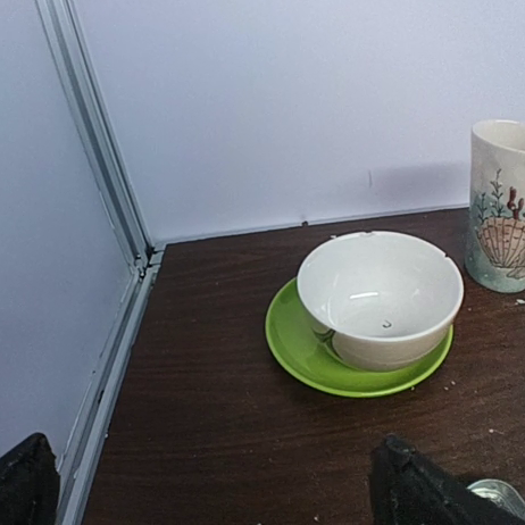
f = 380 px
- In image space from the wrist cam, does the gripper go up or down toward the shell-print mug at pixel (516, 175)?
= up
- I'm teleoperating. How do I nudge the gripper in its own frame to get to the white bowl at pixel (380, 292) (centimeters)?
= 13.7 right / 5.5 down / 19.4 forward
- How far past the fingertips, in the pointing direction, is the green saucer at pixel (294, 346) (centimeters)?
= 17.4
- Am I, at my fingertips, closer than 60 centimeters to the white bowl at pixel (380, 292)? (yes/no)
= Yes
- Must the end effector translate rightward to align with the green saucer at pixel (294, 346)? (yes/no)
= Yes
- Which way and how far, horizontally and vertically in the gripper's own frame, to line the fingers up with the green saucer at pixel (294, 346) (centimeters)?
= 6.4 right / 9.1 down
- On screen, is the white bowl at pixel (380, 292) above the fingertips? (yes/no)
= Yes
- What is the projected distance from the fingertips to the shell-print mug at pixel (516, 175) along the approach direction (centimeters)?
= 16.5
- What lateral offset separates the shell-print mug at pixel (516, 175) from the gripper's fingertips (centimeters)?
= 22.7 right
